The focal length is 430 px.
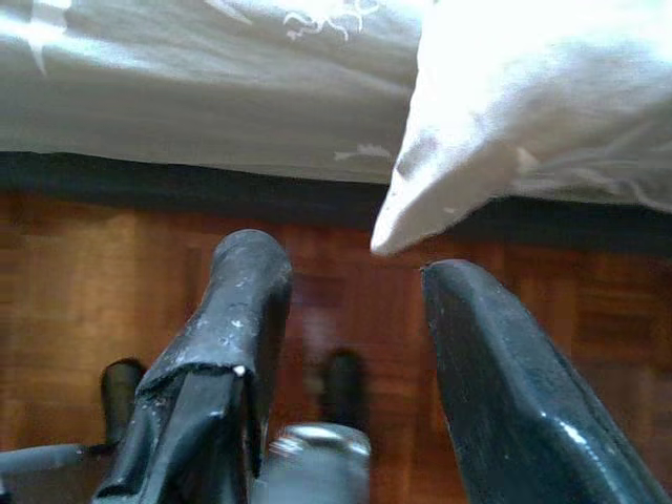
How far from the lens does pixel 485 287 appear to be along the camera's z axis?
0.08 metres

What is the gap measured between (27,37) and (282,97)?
15.7 centimetres

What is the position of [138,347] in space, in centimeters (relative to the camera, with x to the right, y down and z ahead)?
(-32.6, 16.0, 68.3)

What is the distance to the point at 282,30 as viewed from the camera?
0.797ft

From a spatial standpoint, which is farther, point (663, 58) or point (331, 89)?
point (331, 89)

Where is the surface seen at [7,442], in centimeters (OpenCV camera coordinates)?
(-53.6, 31.4, 67.8)

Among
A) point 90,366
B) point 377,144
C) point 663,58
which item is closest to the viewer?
point 663,58

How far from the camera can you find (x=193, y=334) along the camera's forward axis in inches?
2.44

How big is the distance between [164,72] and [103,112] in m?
0.07

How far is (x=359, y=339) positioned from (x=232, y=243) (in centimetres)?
61.4

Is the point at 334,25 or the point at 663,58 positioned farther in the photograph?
the point at 334,25

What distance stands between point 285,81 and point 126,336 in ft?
1.89

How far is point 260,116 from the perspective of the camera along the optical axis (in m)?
0.30

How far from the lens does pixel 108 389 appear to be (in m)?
0.63

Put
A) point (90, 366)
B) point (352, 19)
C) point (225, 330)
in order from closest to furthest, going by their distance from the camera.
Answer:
1. point (225, 330)
2. point (352, 19)
3. point (90, 366)

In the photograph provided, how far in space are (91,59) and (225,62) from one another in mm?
84

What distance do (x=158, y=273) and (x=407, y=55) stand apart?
571mm

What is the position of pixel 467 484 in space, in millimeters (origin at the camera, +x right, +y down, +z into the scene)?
(24, 43, 75)

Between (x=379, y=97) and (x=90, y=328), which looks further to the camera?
(x=90, y=328)

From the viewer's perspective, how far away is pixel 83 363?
68.2 cm

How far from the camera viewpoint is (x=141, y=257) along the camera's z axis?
26.96 inches

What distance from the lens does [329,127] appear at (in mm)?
313

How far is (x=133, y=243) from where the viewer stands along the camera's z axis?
0.69 meters
